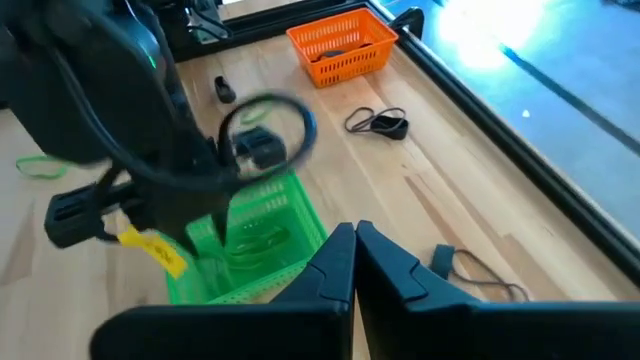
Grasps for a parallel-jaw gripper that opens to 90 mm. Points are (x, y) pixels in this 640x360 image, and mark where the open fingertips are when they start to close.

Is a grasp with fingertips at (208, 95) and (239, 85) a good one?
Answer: Yes

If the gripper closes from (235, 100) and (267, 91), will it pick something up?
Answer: No

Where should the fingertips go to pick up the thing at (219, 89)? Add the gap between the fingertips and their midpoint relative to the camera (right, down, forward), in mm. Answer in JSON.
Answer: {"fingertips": [[211, 96], [239, 87]], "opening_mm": 46, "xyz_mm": [-166, -144, 529]}

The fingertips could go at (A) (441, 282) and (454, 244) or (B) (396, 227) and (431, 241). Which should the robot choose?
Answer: A

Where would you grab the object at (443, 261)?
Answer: [[422, 253], [460, 266]]

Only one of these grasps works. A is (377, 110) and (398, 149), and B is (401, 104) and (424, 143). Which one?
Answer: A

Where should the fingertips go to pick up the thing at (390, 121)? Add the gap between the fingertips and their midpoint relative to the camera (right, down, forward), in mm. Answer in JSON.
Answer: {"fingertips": [[365, 119], [415, 137]], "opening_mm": 77, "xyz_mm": [89, -74, 459]}

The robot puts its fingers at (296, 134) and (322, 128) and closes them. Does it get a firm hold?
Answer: Yes

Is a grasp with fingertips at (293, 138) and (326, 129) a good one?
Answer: Yes

